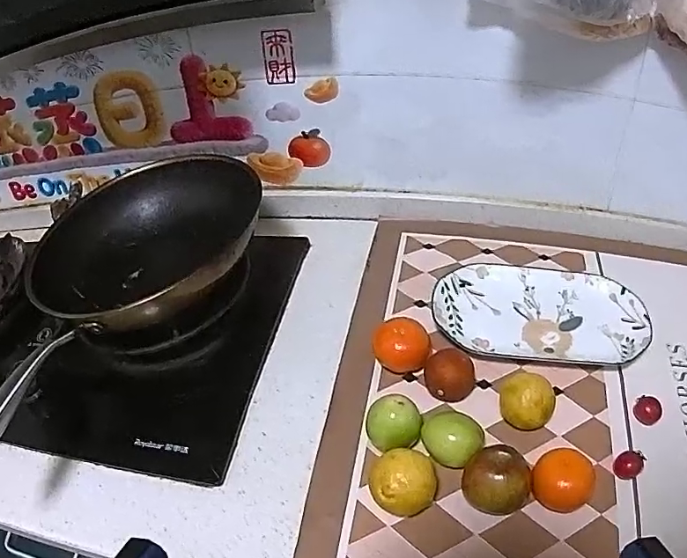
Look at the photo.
Query: Which sits closer to the camera, the black gas stove located at (107, 385) or the wok located at (147, 244), in this frame?
Result: the black gas stove
Query: Taking the empty oval floral plate located at (541, 314) as the reference, how far behind it is pixel (567, 229) in depth? No need to be exact.
Result: 12 centimeters
Query: distance pixel (218, 384) and the black gas stove located at (107, 385)
No need to be exact.
Result: 15 centimeters
Query: Depth estimate for pixel (218, 384), please. No need to be exact.
Result: 60 centimeters
Query: In three-dimensional space, how far apart are pixel (380, 276) and the empty oval floral plate located at (541, 314)? No need to be exact.
Result: 22 centimeters
Query: Depth estimate for pixel (328, 249), please. No need to be exact.
Result: 77 centimeters
Query: What is the distance between the camera and pixel (11, 101)? No need to be exact.
Result: 77 centimeters
Query: Quick one: depth of pixel (391, 147)? No need to be exact.
Result: 75 centimeters
